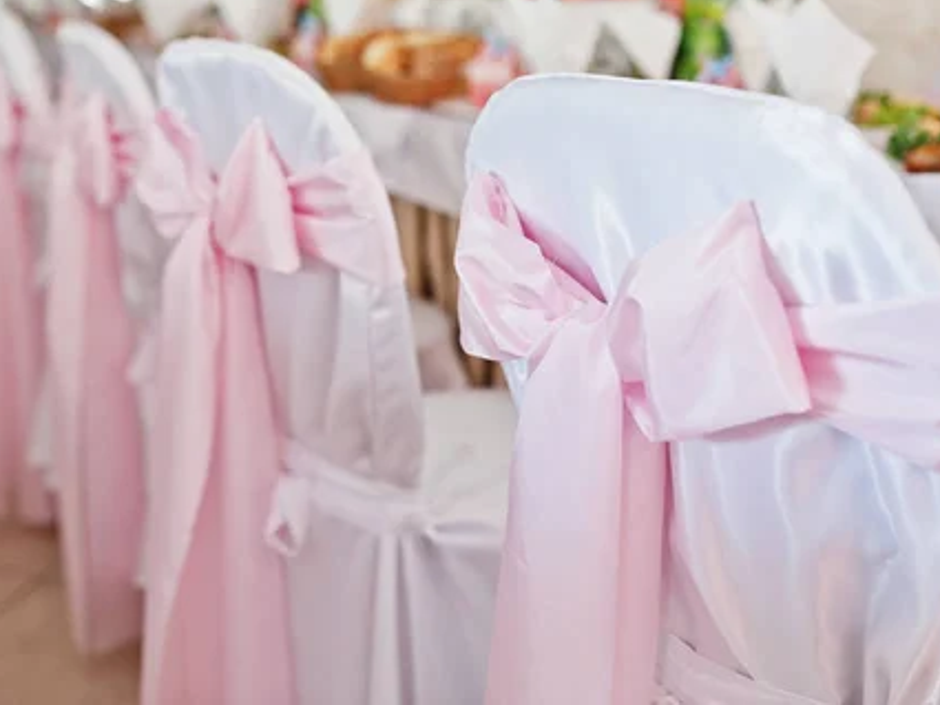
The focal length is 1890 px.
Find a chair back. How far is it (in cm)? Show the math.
Pixel: (315, 299)
Edges: (235, 47), (403, 485)
Size in pixels = √((403 − 235)² + (485 − 47)²) = 469 px
Actual size ≈ 45.3 cm
Distance from the camera = focal length × actual size / size in pixels = 1890 × 45.3 / 469 = 182.6 cm
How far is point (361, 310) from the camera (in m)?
1.788
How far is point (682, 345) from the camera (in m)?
1.398
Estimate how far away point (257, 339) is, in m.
1.906
